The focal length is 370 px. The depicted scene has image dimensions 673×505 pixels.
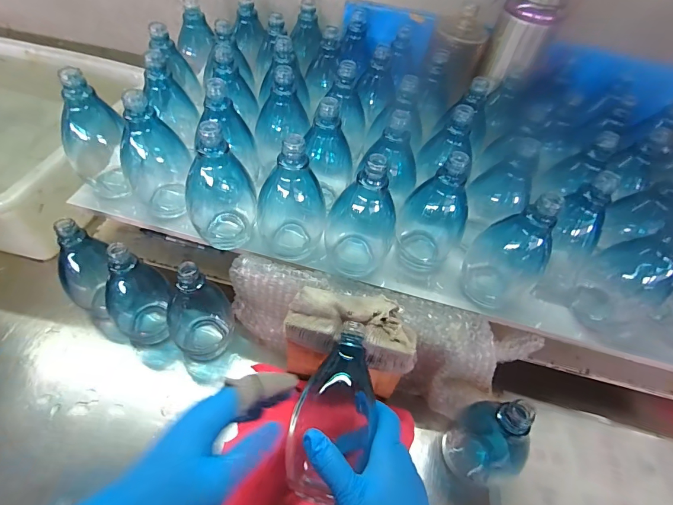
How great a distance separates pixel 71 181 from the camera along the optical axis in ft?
1.675

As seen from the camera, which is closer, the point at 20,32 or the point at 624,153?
the point at 624,153

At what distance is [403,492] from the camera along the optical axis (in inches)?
10.60

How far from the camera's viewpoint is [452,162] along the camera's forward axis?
1.121 feet

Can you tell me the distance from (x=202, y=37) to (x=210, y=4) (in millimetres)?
135

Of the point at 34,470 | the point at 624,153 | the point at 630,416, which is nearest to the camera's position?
the point at 34,470

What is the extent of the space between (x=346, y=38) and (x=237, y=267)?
40.3 cm

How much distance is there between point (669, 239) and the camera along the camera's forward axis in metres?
0.336

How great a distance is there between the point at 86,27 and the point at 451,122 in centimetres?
72.8

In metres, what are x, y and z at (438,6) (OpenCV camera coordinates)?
(0.153, -0.370, 0.550)

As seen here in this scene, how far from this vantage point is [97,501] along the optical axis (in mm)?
231

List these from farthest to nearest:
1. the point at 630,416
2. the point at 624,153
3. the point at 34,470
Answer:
the point at 630,416
the point at 624,153
the point at 34,470

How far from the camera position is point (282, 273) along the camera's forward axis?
39.0cm

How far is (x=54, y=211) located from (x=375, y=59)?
0.488m

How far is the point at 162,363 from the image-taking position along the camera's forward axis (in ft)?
1.536

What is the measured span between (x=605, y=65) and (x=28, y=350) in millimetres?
857

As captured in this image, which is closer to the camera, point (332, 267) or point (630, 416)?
point (332, 267)

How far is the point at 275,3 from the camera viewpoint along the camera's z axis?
23.34 inches

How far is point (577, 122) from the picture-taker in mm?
490

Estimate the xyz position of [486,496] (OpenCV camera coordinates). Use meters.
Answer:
(0.161, 0.262, 0.392)

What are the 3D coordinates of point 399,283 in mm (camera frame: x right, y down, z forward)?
(71, 36, 418)

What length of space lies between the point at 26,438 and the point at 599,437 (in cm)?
65.1

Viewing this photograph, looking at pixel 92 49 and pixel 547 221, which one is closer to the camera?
pixel 547 221
